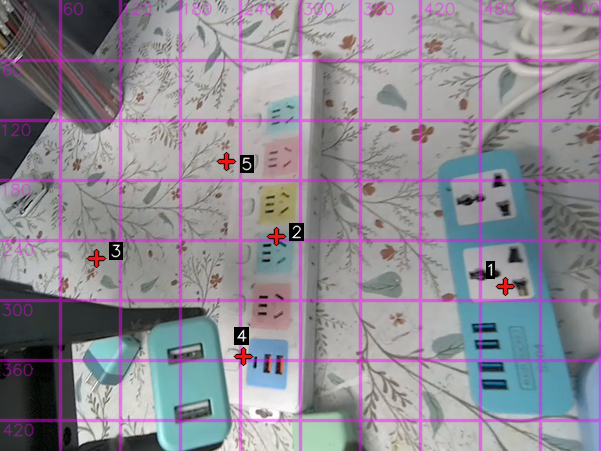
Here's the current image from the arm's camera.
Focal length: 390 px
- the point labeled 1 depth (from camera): 27.1 cm
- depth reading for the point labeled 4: 31.1 cm
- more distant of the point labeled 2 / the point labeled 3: the point labeled 3
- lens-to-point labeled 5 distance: 42.0 cm
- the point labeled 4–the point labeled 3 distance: 24.6 cm
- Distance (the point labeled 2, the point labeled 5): 12.8 cm
